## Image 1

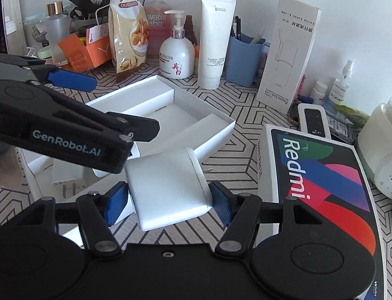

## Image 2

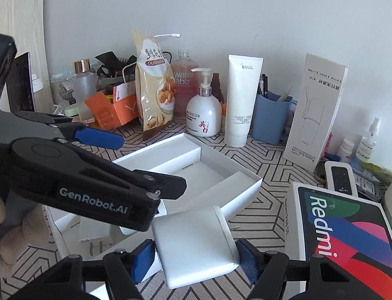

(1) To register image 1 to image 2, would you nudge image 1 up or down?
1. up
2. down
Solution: 2
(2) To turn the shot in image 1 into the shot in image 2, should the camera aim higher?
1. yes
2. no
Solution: 1
